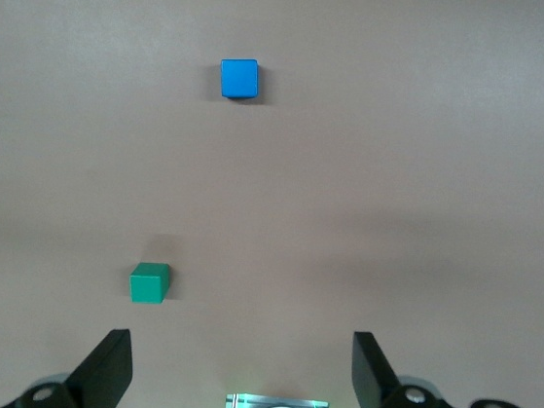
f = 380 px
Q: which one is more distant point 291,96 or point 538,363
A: Between point 291,96 and point 538,363, the object deeper in the scene is point 538,363.
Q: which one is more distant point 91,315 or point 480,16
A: Between point 91,315 and point 480,16, the object deeper in the scene is point 91,315.
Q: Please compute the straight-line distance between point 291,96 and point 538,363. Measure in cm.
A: The Euclidean distance from point 291,96 to point 538,363 measures 68 cm.
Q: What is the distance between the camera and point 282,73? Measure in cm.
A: Point 282,73 sits 56 cm from the camera.
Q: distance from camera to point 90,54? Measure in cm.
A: The z-distance from the camera to point 90,54 is 55 cm.
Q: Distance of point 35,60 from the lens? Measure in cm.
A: The camera is separated from point 35,60 by 55 cm.
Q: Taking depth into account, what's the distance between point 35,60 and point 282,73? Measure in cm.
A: The vector from point 35,60 to point 282,73 has a length of 37 cm.
